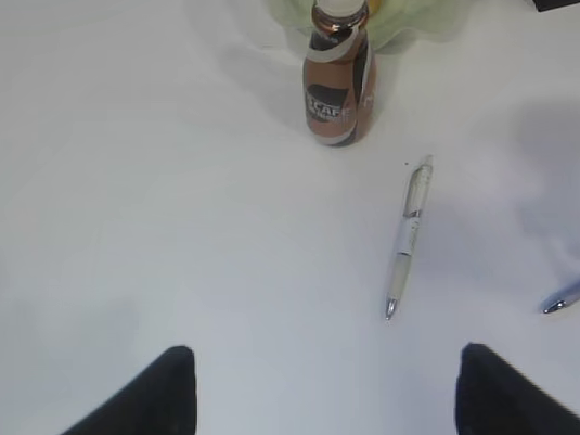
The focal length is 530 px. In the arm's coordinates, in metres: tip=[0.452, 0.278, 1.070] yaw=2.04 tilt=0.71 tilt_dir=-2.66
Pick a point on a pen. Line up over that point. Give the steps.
Pen: at (408, 240)
Going straight down, the gripper lands at: (324, 417)
Error right in the picture ≈ 0.066 m
Error up in the picture ≈ 0.136 m
Picture right, in the arm's axes = (cos(yaw), sin(yaw)) = (cos(2.04), sin(2.04)) = (-0.452, 0.892)
Picture up, in the arm's axes = (-sin(yaw), cos(yaw)) = (-0.892, -0.452)
Move = error right × picture right + error up × picture up = 0.066 × (-0.452, 0.892) + 0.136 × (-0.892, -0.452) = (-0.151, -0.003) m
New position = tip + move = (0.452, 0.278) + (-0.151, -0.003) = (0.301, 0.275) m
Distance to move = √((-0.151)² + (-0.003)²) = 0.151 m
Lined up before moving (within 0.02 m)? 0.151 ≥ 0.02, so no
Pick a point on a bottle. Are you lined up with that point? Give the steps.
Bottle: at (337, 88)
Going straight down, the gripper lands at: (324, 417)
Error right in the picture ≈ 0.009 m
Error up in the picture ≈ 0.225 m
Picture right, in the arm's axes = (cos(yaw), sin(yaw)) = (cos(2.04), sin(2.04)) = (-0.452, 0.892)
Picture up, in the arm's axes = (-sin(yaw), cos(yaw)) = (-0.892, -0.452)
Move = error right × picture right + error up × picture up = 0.009 × (-0.452, 0.892) + 0.225 × (-0.892, -0.452) = (-0.205, -0.094) m
New position = tip + move = (0.452, 0.278) + (-0.205, -0.094) = (0.247, 0.184) m
Distance to move = √((-0.205)² + (-0.094)²) = 0.226 m
Lined up (within 0.02 m)? 0.226 ≥ 0.02, so no
